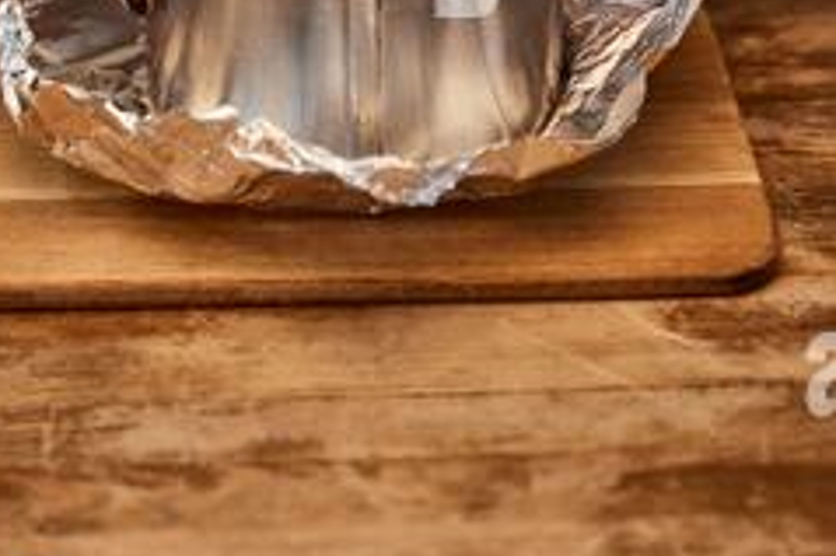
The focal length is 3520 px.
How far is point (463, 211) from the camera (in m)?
1.416
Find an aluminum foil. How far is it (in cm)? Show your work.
Pixel: (278, 169)
Opposite edges: (12, 113), (676, 43)
Apparent size = √((676 - 12)² + (113 - 43)²) = 668 px
Actual size ≈ 27.1 cm
Depth = focal length · actual size / apparent size = 3520 · 27.1 / 668 = 142.8 cm
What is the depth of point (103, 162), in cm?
140.9
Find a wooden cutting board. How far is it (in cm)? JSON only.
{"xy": [246, 257], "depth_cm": 138.6}
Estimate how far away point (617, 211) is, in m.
1.413
